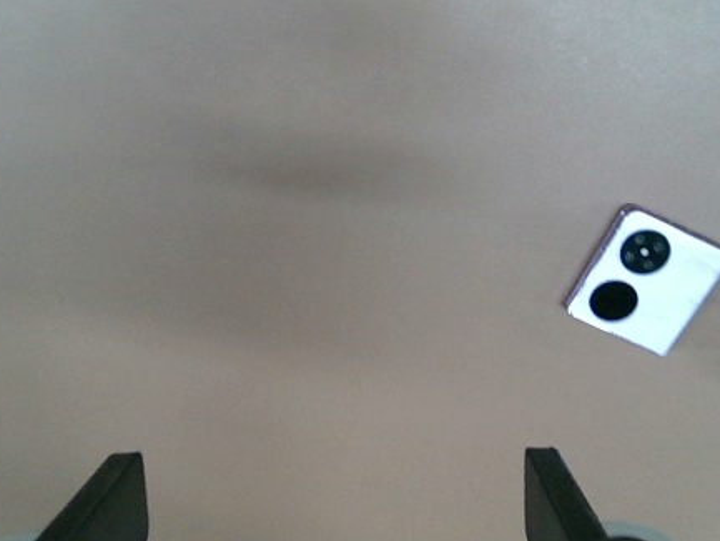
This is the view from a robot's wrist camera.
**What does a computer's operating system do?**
It manages the computer's hardware and lets other programs run on it.

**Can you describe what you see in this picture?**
A small white phone with two round black areas on it lies at the right on a plain beige-grey surface, with two dark gripper fingers at the bottom.

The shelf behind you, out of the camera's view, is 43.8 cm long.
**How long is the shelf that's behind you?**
The shelf is 43.8 cm long.

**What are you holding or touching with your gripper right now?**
Nothing, it's empty

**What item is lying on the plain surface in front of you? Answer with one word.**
Phone

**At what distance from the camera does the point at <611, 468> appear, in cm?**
50.1

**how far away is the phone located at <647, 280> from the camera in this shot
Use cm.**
43.3

